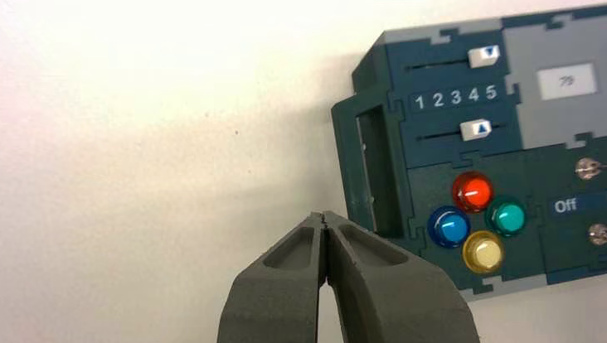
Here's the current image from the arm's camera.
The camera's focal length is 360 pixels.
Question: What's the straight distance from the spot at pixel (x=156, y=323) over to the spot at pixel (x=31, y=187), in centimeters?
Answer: 17.7 cm

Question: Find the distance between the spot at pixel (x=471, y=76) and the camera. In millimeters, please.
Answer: 283 mm

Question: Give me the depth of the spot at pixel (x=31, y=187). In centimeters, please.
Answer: 33.7 cm

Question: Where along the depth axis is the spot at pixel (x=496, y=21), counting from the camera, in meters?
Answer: 0.286 m

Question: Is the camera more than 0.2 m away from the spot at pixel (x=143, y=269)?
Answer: yes

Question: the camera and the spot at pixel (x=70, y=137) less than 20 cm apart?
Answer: no

